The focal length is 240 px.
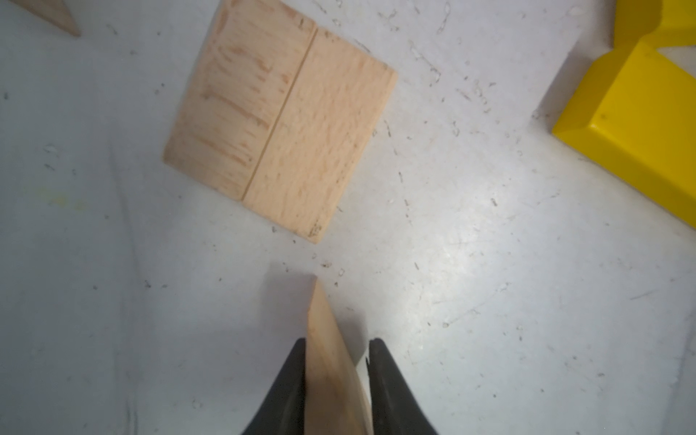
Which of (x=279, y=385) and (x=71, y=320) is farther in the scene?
(x=71, y=320)

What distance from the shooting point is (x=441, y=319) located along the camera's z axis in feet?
0.332

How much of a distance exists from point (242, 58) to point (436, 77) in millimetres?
68

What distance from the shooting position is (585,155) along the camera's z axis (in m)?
0.092

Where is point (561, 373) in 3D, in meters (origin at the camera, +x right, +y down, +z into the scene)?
(0.093, 0.063, 0.104)

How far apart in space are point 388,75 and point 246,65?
0.045 meters

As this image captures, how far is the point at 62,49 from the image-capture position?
0.295 ft

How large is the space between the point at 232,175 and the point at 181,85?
4.1 cm

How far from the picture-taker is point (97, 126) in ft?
0.307

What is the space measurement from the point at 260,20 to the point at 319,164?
0.147 ft

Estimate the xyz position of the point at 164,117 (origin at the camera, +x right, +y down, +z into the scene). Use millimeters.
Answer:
(-68, -35, 93)

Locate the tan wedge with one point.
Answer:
(323, 323)

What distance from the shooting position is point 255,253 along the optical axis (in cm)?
10.0

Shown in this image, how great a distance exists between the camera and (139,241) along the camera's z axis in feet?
0.325

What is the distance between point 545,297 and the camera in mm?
100

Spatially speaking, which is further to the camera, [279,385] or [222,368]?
[222,368]

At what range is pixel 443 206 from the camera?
96mm
